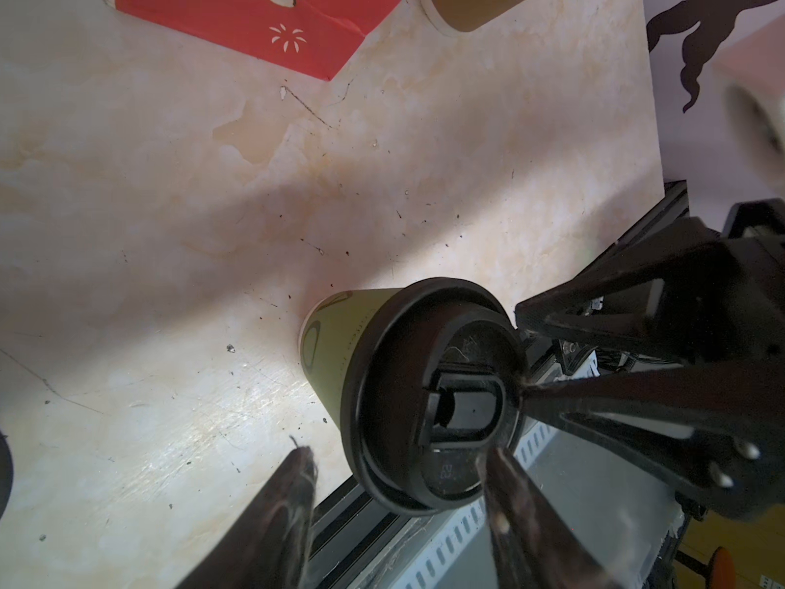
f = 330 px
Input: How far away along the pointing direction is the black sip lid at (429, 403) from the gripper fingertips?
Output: Approximately 16 mm.
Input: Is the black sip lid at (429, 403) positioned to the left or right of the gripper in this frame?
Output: It's right for the black sip lid at (429, 403).
